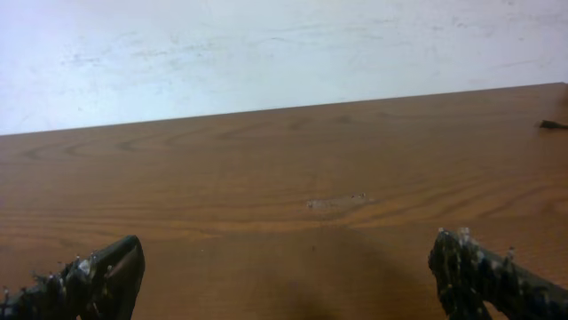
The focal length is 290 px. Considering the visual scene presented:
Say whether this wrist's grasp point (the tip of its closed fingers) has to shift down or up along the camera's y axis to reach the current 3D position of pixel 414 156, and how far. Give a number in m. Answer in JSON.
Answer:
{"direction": "up", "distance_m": 0.038}

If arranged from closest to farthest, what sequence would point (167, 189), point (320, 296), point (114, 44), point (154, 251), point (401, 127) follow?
point (320, 296) < point (154, 251) < point (167, 189) < point (401, 127) < point (114, 44)

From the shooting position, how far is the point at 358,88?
0.595 meters

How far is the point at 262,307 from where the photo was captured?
10.12 inches

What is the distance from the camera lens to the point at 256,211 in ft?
1.192

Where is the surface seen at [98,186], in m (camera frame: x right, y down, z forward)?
(-0.286, 0.043, 0.445)

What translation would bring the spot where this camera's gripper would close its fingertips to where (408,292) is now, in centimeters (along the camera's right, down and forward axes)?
(11.3, 8.3, 15.9)

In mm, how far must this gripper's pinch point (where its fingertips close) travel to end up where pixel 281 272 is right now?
205

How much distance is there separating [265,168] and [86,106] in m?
0.453

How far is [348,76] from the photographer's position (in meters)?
0.581

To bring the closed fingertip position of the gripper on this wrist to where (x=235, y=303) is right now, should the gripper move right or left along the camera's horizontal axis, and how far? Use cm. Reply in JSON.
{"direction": "left", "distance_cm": 4.2}

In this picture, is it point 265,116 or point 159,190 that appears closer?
point 159,190

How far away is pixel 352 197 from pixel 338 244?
7.9 cm

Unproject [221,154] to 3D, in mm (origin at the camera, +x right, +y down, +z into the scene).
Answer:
(-101, -8, 488)

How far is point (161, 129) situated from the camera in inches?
23.36

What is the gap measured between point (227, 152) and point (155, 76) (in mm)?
242

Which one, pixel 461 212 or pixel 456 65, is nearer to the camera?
pixel 461 212

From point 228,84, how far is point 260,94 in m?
0.068

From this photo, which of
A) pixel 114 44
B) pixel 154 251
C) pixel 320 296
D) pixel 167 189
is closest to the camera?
pixel 320 296

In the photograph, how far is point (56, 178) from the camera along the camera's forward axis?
47.5cm

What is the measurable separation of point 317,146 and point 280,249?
21.5 cm

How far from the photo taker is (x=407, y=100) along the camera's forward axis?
1.946ft

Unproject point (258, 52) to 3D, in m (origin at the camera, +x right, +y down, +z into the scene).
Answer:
(-0.044, -0.206, 0.561)

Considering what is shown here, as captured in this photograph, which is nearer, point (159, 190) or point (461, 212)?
point (461, 212)

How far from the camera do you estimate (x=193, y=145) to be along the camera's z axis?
1.719 ft

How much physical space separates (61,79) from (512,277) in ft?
2.457

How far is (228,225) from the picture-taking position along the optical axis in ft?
1.140
